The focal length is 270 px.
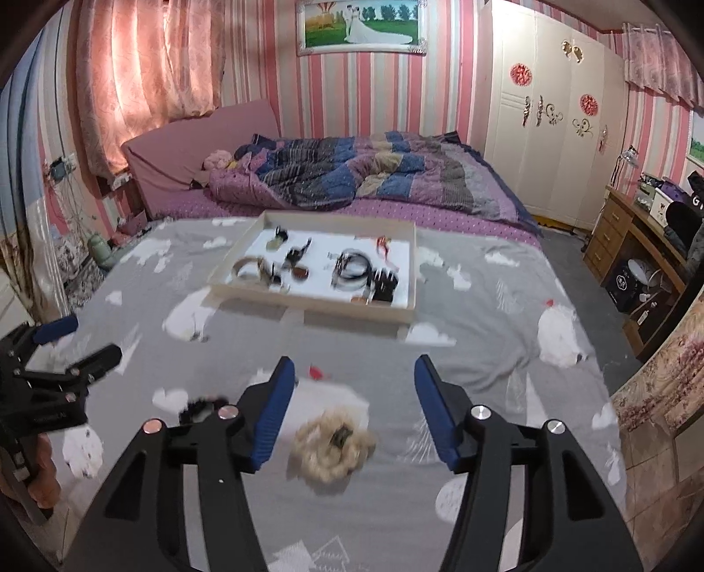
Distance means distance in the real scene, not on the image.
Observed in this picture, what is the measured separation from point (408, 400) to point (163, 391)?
31.9cm

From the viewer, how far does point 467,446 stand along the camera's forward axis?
0.210 ft

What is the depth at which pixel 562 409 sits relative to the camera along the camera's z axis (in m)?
0.254

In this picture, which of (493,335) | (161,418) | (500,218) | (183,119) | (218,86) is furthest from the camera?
(218,86)

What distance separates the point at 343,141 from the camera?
219.5cm

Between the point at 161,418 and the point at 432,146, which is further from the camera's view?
the point at 432,146

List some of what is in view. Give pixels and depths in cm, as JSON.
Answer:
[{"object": "beige fluffy scrunchie", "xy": [331, 445], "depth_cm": 24.3}, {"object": "white wardrobe", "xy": [549, 110], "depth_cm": 150.5}, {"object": "purple quilt", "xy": [352, 176], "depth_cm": 126.4}]

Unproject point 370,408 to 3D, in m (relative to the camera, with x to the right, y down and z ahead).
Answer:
(0.020, 0.134, 0.285)

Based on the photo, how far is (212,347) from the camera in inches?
13.38

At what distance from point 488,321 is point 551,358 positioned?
0.120m

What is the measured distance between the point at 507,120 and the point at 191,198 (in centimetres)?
252.2

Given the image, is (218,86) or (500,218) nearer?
(500,218)

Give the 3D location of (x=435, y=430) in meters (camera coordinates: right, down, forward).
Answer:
(0.028, 0.048, 0.081)

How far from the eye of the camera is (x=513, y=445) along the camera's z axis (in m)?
0.061

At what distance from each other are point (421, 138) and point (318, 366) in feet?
8.442

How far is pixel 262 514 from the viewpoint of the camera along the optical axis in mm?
188

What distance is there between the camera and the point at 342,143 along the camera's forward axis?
2120mm

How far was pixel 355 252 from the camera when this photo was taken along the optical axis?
489 mm
